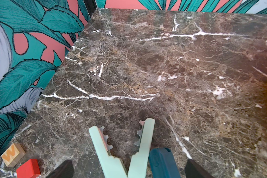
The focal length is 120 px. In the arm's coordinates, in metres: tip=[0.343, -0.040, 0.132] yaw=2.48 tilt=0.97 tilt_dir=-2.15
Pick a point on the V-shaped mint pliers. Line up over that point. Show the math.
V-shaped mint pliers: pixel (121, 165)
Going straight down, the gripper lands at: (135, 165)
Error right in the image: about -0.023 m
Error up in the image: about 0.000 m
Image right, in the arm's axes = (cos(yaw), sin(yaw)) = (cos(2.48), sin(2.48)) = (-0.789, 0.614)
Image up, in the arm's axes = (-sin(yaw), cos(yaw)) = (-0.614, -0.789)
Move = error right * image right + error up * image up = -0.023 * (-0.789, 0.614) + 0.000 * (-0.614, -0.789) = (0.018, -0.014) m
Goal = tip + move = (0.343, -0.040) + (0.018, -0.014) = (0.361, -0.054) m
Distance to move = sqrt(0.018^2 + (-0.014)^2) = 0.023 m
Lined up to begin with (within 0.02 m)? 0.023 >= 0.02, so no
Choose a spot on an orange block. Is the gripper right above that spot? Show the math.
Orange block: pixel (13, 155)
Going straight down, the gripper lands at: (135, 165)
Error right in the image: about -0.239 m
Error up in the image: about 0.018 m
Image right, in the arm's axes = (cos(yaw), sin(yaw)) = (cos(2.48), sin(2.48)) = (-0.789, 0.614)
Image up, in the arm's axes = (-sin(yaw), cos(yaw)) = (-0.614, -0.789)
Move = error right * image right + error up * image up = -0.239 * (-0.789, 0.614) + 0.018 * (-0.614, -0.789) = (0.178, -0.161) m
Goal = tip + move = (0.343, -0.040) + (0.178, -0.161) = (0.521, -0.201) m
Distance to move = sqrt(0.178^2 + (-0.161)^2) = 0.240 m
Lined up (within 0.02 m)? 0.240 >= 0.02, so no
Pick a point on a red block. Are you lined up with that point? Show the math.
Red block: pixel (27, 171)
Going straight down, the gripper lands at: (135, 165)
Error right in the image: about -0.195 m
Error up in the image: about -0.007 m
Image right, in the arm's axes = (cos(yaw), sin(yaw)) = (cos(2.48), sin(2.48)) = (-0.789, 0.614)
Image up, in the arm's axes = (-sin(yaw), cos(yaw)) = (-0.614, -0.789)
Move = error right * image right + error up * image up = -0.195 * (-0.789, 0.614) + (-0.007) * (-0.614, -0.789) = (0.158, -0.114) m
Goal = tip + move = (0.343, -0.040) + (0.158, -0.114) = (0.501, -0.154) m
Distance to move = sqrt(0.158^2 + (-0.114)^2) = 0.195 m
Lined up (within 0.02 m)? 0.195 >= 0.02, so no
